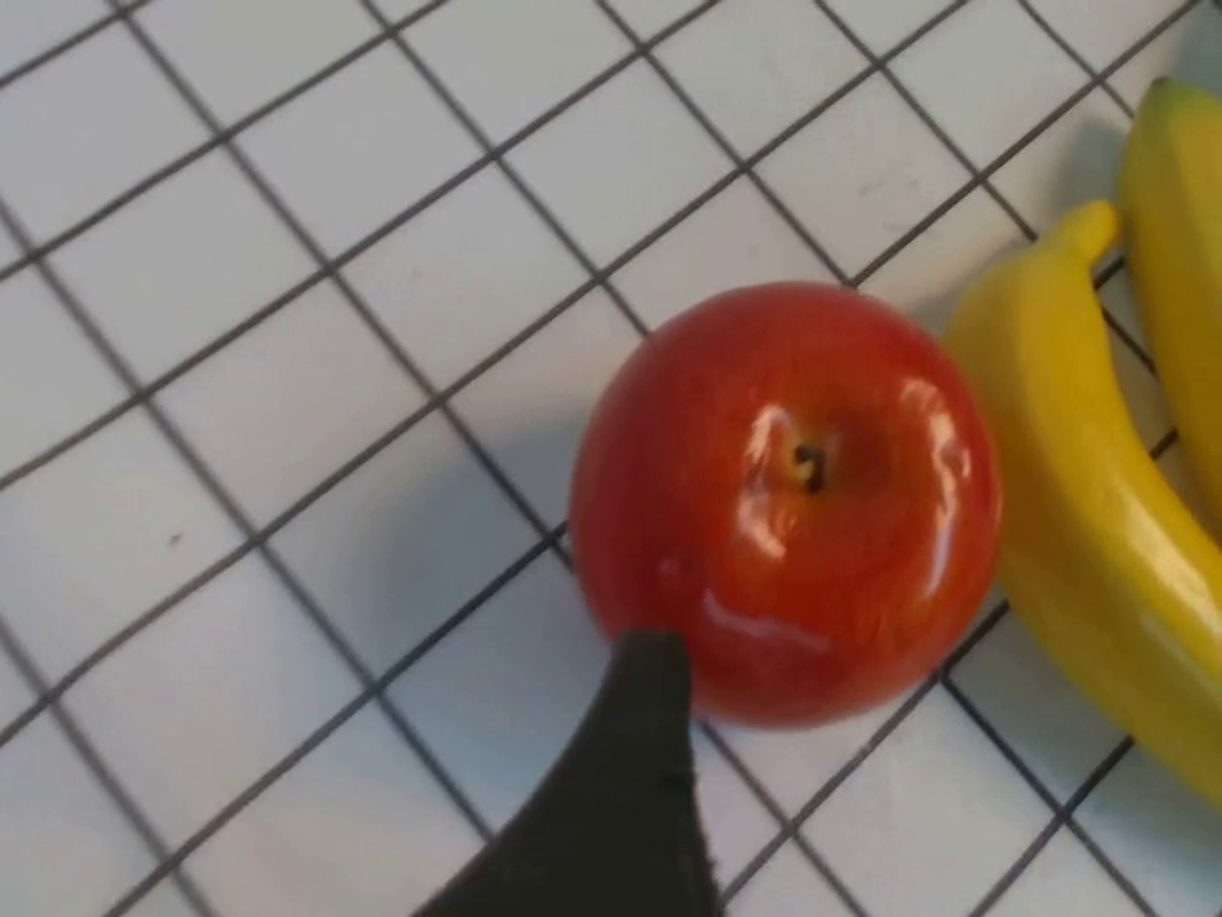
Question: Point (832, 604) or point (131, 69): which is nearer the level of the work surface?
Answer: point (131, 69)

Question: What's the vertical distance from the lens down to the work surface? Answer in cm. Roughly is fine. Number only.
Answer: 24

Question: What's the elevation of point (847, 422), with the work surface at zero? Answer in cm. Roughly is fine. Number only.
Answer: 8

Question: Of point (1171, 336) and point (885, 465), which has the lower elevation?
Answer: point (1171, 336)

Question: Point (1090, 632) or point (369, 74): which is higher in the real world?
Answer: point (1090, 632)

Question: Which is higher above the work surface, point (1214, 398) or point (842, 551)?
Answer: point (842, 551)

